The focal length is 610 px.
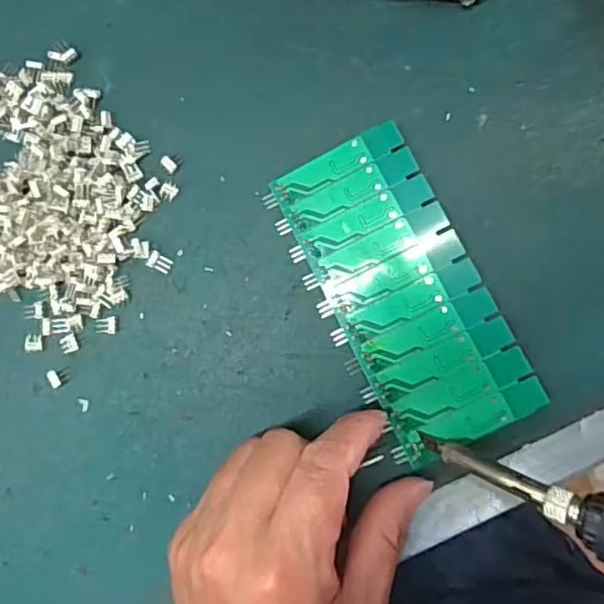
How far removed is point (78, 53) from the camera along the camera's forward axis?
28.7 cm

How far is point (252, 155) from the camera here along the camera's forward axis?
0.936 feet

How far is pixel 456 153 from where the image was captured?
0.283m

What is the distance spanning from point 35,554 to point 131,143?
0.623 feet

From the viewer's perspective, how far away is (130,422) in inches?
11.01

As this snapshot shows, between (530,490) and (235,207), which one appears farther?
(235,207)

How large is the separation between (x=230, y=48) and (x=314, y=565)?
22.9 centimetres

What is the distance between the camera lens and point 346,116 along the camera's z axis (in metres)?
0.286

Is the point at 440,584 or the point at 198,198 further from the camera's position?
the point at 440,584

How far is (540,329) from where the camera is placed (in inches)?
11.04

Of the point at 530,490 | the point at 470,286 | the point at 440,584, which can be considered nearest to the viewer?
the point at 530,490

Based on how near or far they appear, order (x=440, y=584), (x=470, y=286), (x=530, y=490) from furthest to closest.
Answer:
(x=440, y=584) → (x=470, y=286) → (x=530, y=490)

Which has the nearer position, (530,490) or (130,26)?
(530,490)

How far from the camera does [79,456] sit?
0.915 ft

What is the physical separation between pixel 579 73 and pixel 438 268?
116 mm

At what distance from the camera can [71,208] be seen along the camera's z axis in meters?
0.273

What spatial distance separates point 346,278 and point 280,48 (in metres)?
0.118

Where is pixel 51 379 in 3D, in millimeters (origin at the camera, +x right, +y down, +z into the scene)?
(-114, 33, 276)

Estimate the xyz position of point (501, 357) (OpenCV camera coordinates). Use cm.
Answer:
(8.4, 2.1, 26.6)

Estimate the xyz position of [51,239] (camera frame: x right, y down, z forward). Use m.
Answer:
(-0.115, -0.030, 0.273)

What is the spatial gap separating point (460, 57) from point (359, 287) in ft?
0.398

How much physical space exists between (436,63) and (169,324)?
17.6 cm

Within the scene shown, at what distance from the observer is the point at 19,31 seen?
28.7 cm
